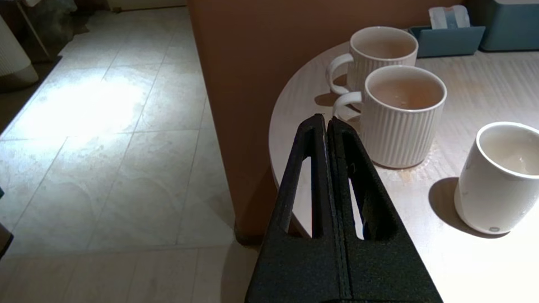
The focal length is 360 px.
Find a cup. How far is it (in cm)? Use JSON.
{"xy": [515, 158], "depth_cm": 37.7}
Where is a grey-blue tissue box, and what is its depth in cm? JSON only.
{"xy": [532, 11], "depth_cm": 60.8}
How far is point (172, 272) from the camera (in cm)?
114.4
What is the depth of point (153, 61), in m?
2.049
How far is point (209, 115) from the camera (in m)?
1.704
